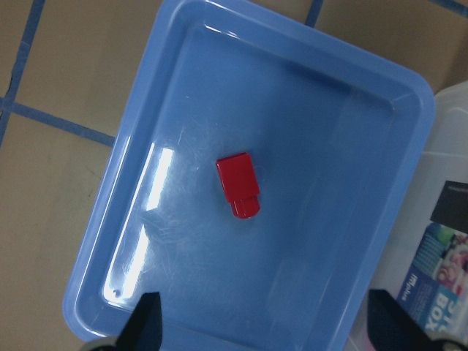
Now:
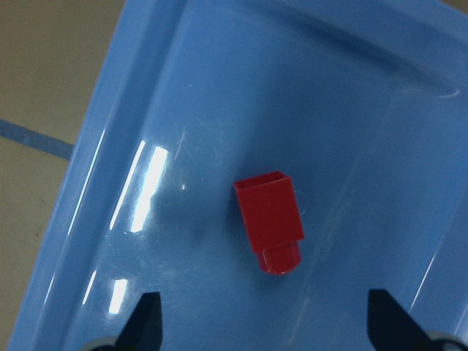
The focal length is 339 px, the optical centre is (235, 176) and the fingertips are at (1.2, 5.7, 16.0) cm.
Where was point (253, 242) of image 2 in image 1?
[227, 196]
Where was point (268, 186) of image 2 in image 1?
[236, 160]
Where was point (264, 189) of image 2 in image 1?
[233, 161]
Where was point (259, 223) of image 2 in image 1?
[230, 183]
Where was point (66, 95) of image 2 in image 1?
[108, 105]
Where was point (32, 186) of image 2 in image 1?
[86, 163]
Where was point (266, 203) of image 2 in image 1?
[234, 171]
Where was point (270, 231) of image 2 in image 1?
[238, 188]
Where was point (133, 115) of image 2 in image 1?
[150, 118]
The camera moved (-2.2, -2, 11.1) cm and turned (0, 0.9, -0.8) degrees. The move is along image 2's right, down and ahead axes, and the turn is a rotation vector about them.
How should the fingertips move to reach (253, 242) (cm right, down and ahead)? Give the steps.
Same point in image 1: (227, 196)
Lens distortion: small
Without the rotation = (227, 196) rotated by (0, -0.9, 0.8) degrees = (221, 196)
Disparity in y = 196 - 242 = -46 px
Pixels from centre = 196 - 176 = 20 px
Depth = (focal length * move down - pixels from centre * move ahead) / disparity = (339 * (-2) - 20 * 11.1) / (-46) = (-678 - 222) / (-46) = -900 / (-46) = 19.6 cm
Right of the camera = (x - centre x) * depth / focal length = (253 - 235) * 19.6 / 339 = 1.0 cm
Down from the camera = (y - centre y) * depth / focal length = (242 - 176) * 19.6 / 339 = 3.8 cm
From the fingertips = (right, down, depth) - fingertips = (1.0, 3.8, 19.6) - (1.2, 5.7, 16.0) = (-0.2, -1.9, 3.6) cm
Would closing now pinch that exact spot? no
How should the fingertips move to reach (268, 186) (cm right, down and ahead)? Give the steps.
Same point in image 1: (236, 160)
Lens distortion: small
Without the rotation = (236, 160) rotated by (0, -0.9, 0.8) degrees = (231, 160)
Disparity in x = 231 - 268 = -37 px
Pixels from centre = 231 - 235 = -4 px
Depth = (focal length * move right - pixels from centre * move ahead) / disparity = (339 * (-2.2) - (-4) * 11.1) / (-37) = (-745.8 - (-44.4)) / (-37) = -701.4 / (-37) = 19.0 cm
Right of the camera = (x - centre x) * depth / focal length = (268 - 235) * 19.0 / 339 = 1.8 cm
Down from the camera = (y - centre y) * depth / focal length = (186 - 176) * 19.0 / 339 = 0.6 cm
From the fingertips = (right, down, depth) - fingertips = (1.8, 0.6, 19.0) - (1.2, 5.7, 16.0) = (0.6, -5.1, 3.0) cm
Would closing now pinch that exact spot? no
